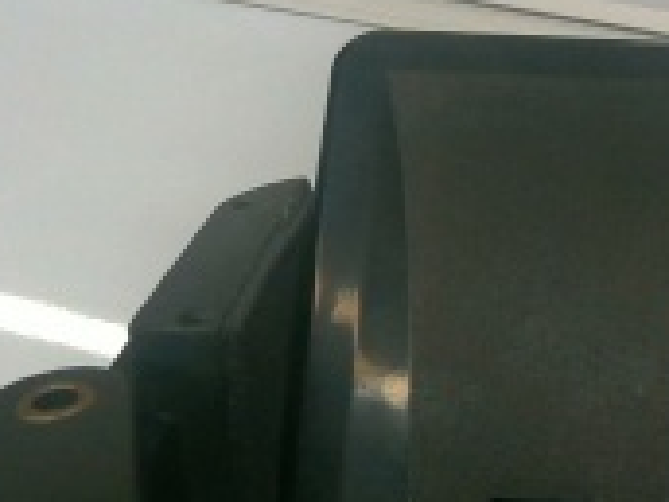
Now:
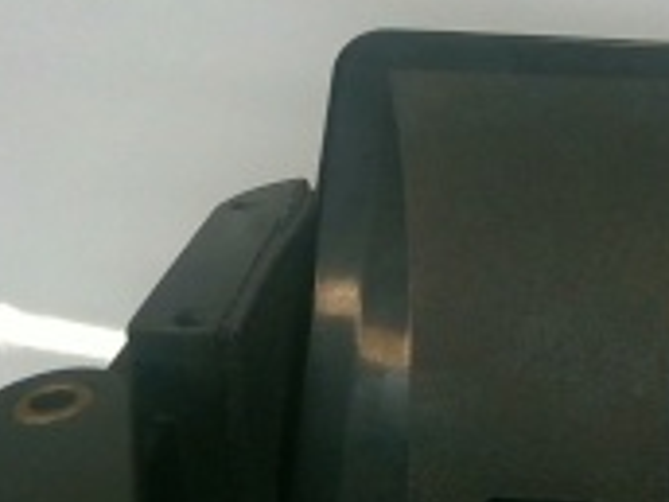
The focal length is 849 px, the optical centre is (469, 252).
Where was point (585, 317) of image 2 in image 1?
moved
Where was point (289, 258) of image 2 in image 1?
on the gripper
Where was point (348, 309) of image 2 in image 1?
moved
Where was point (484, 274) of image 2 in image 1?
moved
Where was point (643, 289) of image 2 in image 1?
moved
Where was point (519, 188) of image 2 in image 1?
moved
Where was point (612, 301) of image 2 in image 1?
moved
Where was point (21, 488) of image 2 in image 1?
on the gripper
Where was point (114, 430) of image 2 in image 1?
on the gripper
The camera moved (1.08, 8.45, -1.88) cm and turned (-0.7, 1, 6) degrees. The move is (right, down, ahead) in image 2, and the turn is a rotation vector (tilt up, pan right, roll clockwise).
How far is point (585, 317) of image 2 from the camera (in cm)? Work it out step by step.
Match in image 1: it moved, so can't triangulate
Depth ≈ 7.7 cm
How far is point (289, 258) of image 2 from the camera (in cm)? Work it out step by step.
Match in image 1: it moves with the camera, so can't triangulate
Depth ≈ 8.2 cm
